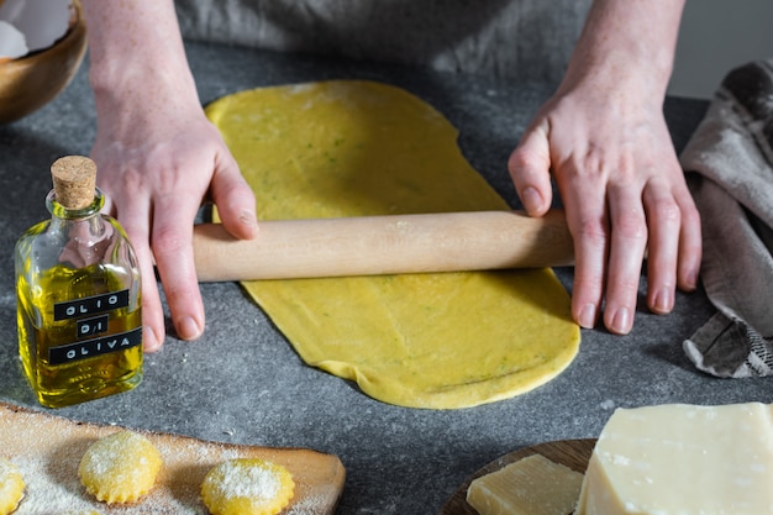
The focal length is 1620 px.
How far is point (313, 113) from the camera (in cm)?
126.3
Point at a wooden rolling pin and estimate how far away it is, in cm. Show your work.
Location: (383, 247)
Opposite edges: (194, 255), (568, 236)
Span in the image = sqrt((568 - 194)**2 + (255 - 236)**2) = 374 px
True span ~ 24.6 cm
Distance = focal length * true span / span in the image = 1620 * 24.6 / 374 = 106.6 cm
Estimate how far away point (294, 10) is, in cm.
133.3
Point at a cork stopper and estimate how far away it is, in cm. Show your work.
Location: (74, 180)
Opposite edges: (71, 156), (77, 208)
Span in the image = sqrt((77 - 71)**2 + (208 - 156)**2) = 52 px
True span ~ 2.9 cm
Distance = focal length * true span / span in the image = 1620 * 2.9 / 52 = 90.3 cm
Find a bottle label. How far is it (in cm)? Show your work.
Location: (94, 347)
Opposite edges: (48, 357), (141, 336)
Span in the image = sqrt((141 - 48)**2 + (357 - 336)**2) = 95 px
True span ~ 5.5 cm
Distance = focal length * true span / span in the image = 1620 * 5.5 / 95 = 93.8 cm
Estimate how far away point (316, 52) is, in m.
1.368
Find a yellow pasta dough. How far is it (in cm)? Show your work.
Location: (393, 310)
Opposite edges: (267, 88), (508, 395)
Span in the image = sqrt((508 - 267)**2 + (395 - 88)**2) = 390 px
True span ~ 26.0 cm
Distance = focal length * true span / span in the image = 1620 * 26.0 / 390 = 108.0 cm
